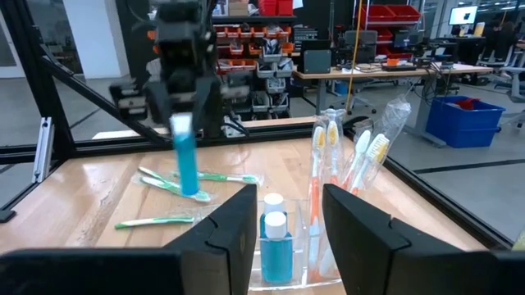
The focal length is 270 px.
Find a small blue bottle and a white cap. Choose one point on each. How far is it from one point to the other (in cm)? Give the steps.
Small blue bottle: at (276, 242), depth ≈ 27.8 cm
White cap: at (276, 217), depth ≈ 28.3 cm
Difference across the image ≈ 2.5 cm
Depth difference = 28.3 - 27.8 = 0.5 cm
Total distance = √(difference across the image² + depth difference²) = √(2.5² + 0.5²) = 2.5 cm
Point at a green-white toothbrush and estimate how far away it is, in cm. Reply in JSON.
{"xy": [132, 224], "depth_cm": 41.3}
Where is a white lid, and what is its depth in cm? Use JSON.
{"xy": [274, 200], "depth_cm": 30.5}
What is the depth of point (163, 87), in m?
0.33
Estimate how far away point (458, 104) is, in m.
2.79
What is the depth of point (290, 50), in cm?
230.0
